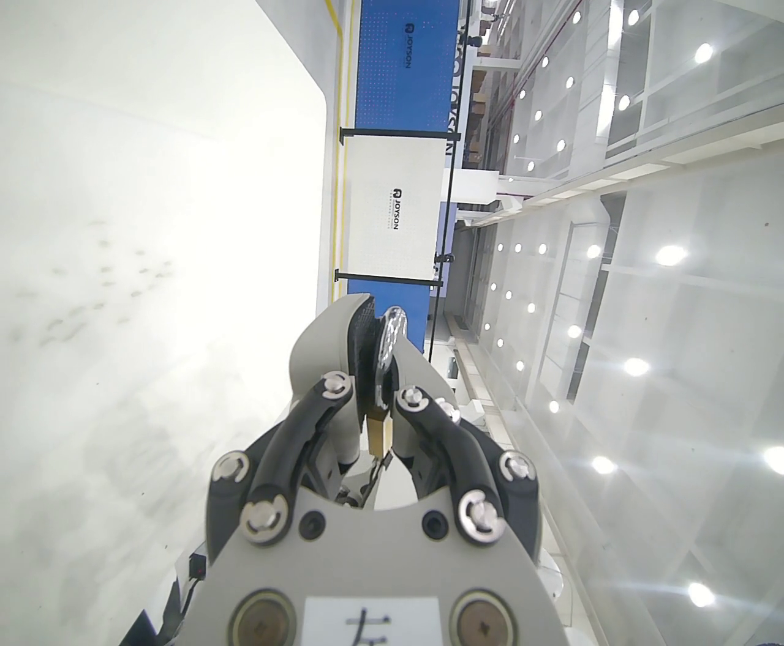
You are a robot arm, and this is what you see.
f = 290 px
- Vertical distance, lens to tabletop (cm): 20.3
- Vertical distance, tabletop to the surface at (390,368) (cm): 20.2
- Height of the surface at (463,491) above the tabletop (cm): 22.3
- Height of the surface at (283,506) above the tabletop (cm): 18.4
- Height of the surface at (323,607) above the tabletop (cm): 19.7
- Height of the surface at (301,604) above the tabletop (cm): 19.3
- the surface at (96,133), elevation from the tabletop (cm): 0.0
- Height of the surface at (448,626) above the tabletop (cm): 21.9
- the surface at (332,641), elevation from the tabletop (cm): 20.0
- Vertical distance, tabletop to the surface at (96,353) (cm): 0.0
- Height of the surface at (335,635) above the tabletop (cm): 20.0
